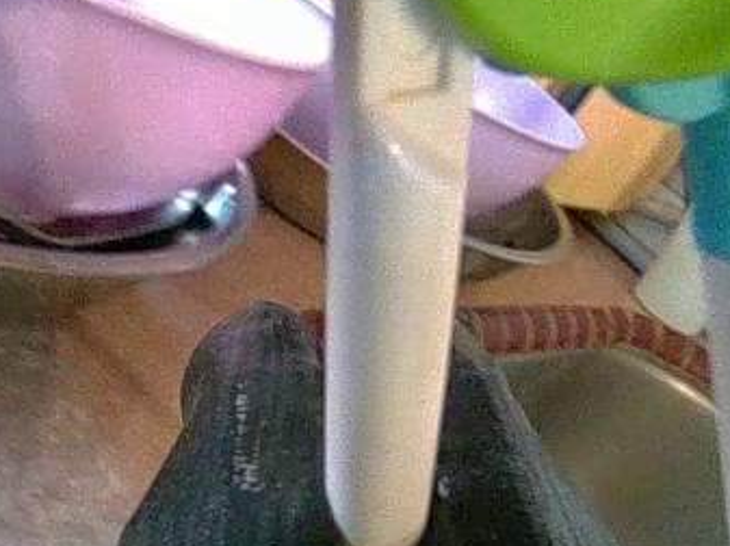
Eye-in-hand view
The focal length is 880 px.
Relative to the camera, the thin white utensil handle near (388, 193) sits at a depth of 0.054 metres.
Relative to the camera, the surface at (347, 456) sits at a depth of 0.059 metres.
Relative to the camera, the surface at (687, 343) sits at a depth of 0.430 metres.
